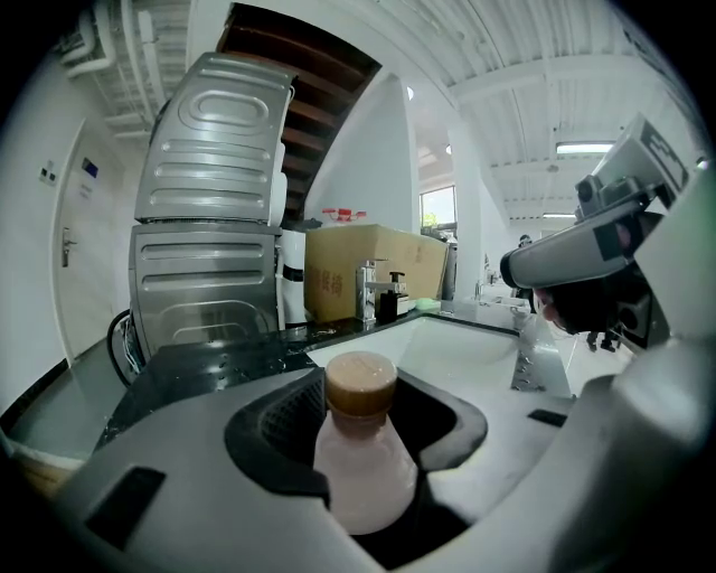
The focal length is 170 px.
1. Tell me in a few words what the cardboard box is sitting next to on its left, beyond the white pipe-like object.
stacked grey metal machines
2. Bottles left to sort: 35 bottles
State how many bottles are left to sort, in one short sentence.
There are 35 bottles left to sort.
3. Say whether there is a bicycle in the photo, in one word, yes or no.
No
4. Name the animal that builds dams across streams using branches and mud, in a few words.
the beaver
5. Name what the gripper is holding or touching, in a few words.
a bottle with a brown cap
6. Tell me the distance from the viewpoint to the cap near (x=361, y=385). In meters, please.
0.07 m
